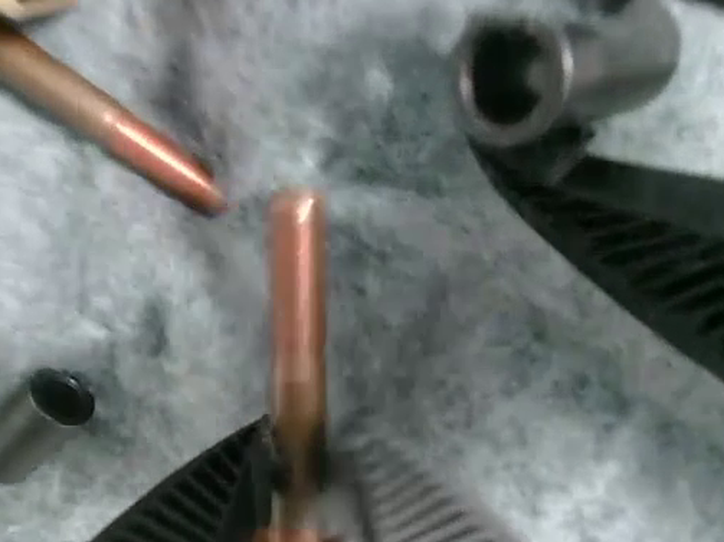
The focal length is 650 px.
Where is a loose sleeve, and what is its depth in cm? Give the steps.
Location: (32, 423)
Endpoints: (7, 397), (54, 449)
Size in pixels = sqrt((54 - 7)**2 + (449 - 397)**2) = 70 px
Actual size ~ 1.8 cm
Distance from the camera = focal length * actual size / size in pixels = 650 * 1.8 / 70 = 16.7 cm
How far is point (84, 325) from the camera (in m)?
0.175
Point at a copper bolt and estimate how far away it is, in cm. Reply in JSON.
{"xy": [297, 318], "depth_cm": 12.5}
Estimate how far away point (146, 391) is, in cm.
18.6
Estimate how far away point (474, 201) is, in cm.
15.8
